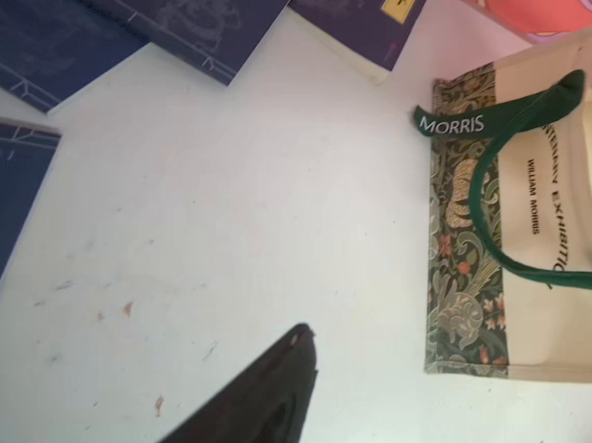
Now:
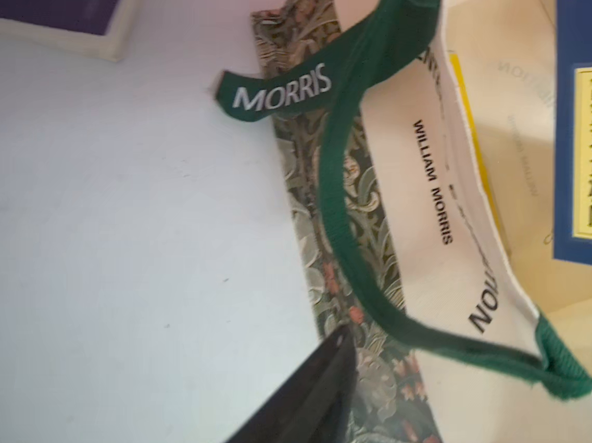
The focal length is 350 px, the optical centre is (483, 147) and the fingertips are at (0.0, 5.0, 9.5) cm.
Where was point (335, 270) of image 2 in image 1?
[452, 239]
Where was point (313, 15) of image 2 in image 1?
[478, 89]
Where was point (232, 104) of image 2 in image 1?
[419, 124]
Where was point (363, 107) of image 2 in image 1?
[507, 143]
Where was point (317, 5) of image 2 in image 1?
[482, 85]
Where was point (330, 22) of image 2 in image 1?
[490, 95]
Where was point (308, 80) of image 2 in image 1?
[467, 122]
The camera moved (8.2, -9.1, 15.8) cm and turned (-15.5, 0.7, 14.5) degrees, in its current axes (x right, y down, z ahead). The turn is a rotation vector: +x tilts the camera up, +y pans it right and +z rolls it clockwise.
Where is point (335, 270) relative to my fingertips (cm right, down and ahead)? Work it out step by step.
In image 1: (452, 239)
Lens distortion: small
Corrected for the turn = (452, 239) rotated by (15.5, -0.7, -14.5) degrees = (460, 148)
Parallax in x = 460 − 335 = 125 px
Pixels from centre = 460 − 483 = -23 px
Depth = (focal length × move right − pixels from centre × move ahead) / parallax = (350 × 8.2 − (-23) × 15.8) / 125 = (2870 − (-363.4)) / 125 = 3233.4 / 125 = 25.9 cm
Right of the camera ≈ -11.0 cm
Down from the camera ≈ 8.5 cm
From the fingertips = (right, down, depth) − fingertips = (-11.0, 8.5, 25.9) − (0.0, 5.0, 9.5) = (-11.0, 3.5, 16.4) cm
Between the fingers? no
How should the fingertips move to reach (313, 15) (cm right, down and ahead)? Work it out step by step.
In image 1: (478, 89)
Lens distortion: small
Corrected for the turn = (478, 89) rotated by (15.5, -0.7, -14.5) degrees = (445, -10)
Parallax in x = 445 − 313 = 132 px
Pixels from centre = 445 − 483 = -38 px
Depth = (focal length × move right − pixels from centre × move ahead) / parallax = (350 × 8.2 − (-38) × 15.8) / 132 = (2870 − (-600.4)) / 132 = 3470.4 / 132 = 26.3 cm
Right of the camera ≈ -12.9 cm
Down from the camera ≈ -9.3 cm
From the fingertips = (right, down, depth) − fingertips = (-12.9, -9.3, 26.3) − (0.0, 5.0, 9.5) = (-12.9, -14.3, 16.8) cm
Between the fingers? no
